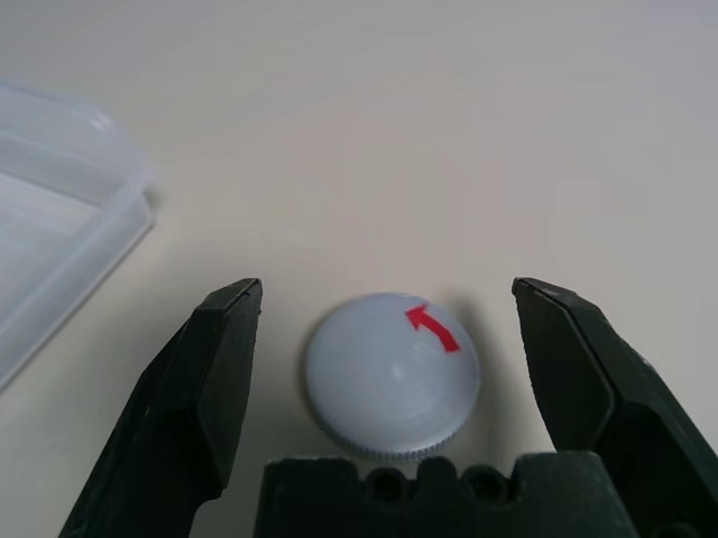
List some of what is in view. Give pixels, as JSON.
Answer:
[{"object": "cap", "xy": [393, 374]}]

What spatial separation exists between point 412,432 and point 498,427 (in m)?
0.029

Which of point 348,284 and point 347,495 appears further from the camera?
point 348,284

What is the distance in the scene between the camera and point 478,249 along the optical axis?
6.65 inches

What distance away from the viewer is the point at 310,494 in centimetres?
5.8

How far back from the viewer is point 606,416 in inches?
3.03

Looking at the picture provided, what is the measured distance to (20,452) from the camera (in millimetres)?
131

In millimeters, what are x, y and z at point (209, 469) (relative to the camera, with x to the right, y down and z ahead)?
(-26, 38, 82)

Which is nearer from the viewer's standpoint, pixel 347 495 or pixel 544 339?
pixel 347 495

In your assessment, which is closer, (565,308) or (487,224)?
(565,308)

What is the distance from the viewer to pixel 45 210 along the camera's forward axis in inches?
7.39

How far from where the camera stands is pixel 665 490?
0.224ft

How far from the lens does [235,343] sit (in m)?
0.102

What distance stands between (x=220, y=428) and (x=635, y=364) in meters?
0.079

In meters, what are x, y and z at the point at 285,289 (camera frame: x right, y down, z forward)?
(-0.023, 0.008, 0.160)

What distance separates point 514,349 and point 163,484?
116mm

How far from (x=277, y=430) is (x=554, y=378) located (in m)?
0.081

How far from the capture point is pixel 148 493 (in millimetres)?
67
